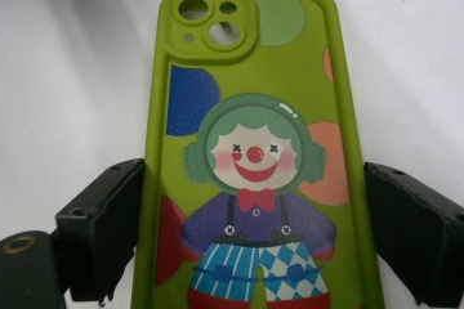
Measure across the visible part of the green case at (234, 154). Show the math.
True size ≈ 6.4 cm
Endpoints: (146, 154), (360, 154)
Apparent size = 360 - 146 = 214 px
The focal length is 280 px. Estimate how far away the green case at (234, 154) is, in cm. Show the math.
Depth = focal length · true size / apparent size = 280 · 6.4 / 214 = 8.4 cm
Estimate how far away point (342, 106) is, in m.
0.088
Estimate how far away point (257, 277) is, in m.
0.074
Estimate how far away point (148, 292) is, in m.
0.072
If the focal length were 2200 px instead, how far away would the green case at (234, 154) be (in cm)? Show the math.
Depth = focal length · true size / apparent size = 2200 · 6.4 / 214 = 65.8 cm
